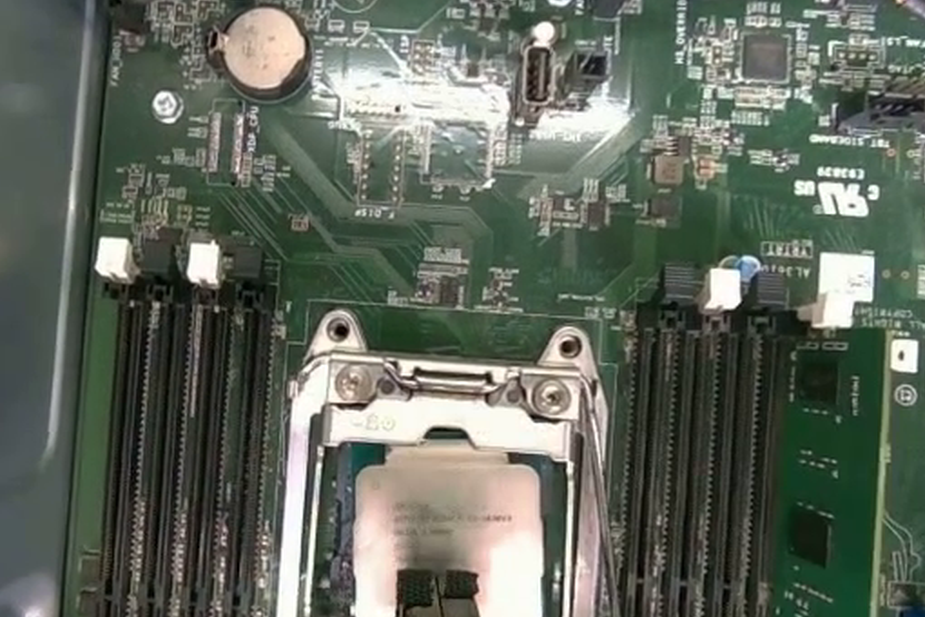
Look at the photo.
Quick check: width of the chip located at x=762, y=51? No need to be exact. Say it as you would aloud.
one centimetre
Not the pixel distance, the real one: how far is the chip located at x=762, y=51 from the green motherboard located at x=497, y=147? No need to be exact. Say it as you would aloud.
seven centimetres
